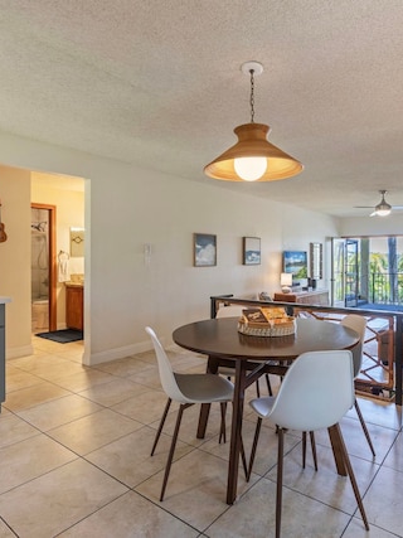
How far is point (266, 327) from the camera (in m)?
2.141
